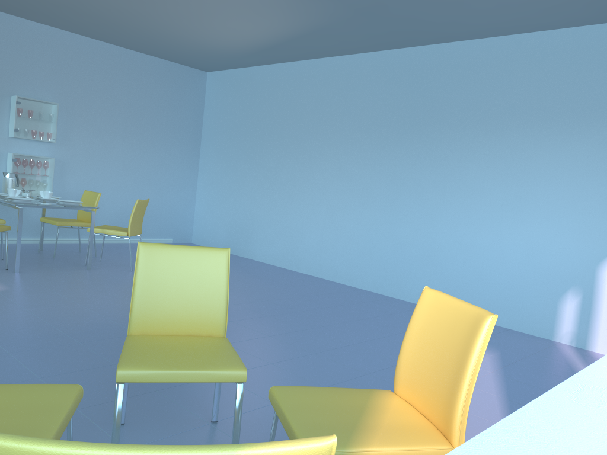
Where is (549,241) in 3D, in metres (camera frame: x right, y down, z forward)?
(1.94, 0.11, 4.15)

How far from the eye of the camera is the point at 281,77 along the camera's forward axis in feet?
21.4

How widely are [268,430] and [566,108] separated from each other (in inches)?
140

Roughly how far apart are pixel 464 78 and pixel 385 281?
206 cm

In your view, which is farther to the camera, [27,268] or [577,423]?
[27,268]

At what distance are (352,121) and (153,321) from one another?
13.7ft

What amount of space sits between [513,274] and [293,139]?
303 centimetres

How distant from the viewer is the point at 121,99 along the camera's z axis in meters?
6.70

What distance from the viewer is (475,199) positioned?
461cm

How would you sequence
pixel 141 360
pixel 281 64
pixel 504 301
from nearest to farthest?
1. pixel 141 360
2. pixel 504 301
3. pixel 281 64

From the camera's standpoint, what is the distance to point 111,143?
6679mm

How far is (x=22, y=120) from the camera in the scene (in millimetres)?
5743

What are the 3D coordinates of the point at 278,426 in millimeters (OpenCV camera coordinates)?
(-101, 800, 2114)

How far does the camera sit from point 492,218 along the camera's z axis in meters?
4.48

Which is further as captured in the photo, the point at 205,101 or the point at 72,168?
the point at 205,101

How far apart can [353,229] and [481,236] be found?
1428mm

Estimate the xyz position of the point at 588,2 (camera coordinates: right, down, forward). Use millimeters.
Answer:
(2037, -1610, 3751)

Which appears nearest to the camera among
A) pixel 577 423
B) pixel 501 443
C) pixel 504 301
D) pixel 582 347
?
pixel 501 443

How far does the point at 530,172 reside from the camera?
4.33 meters

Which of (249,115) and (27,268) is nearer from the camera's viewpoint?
(27,268)

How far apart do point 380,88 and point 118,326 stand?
3.61 metres

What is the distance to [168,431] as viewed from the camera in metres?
1.97

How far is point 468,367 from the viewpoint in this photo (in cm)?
129
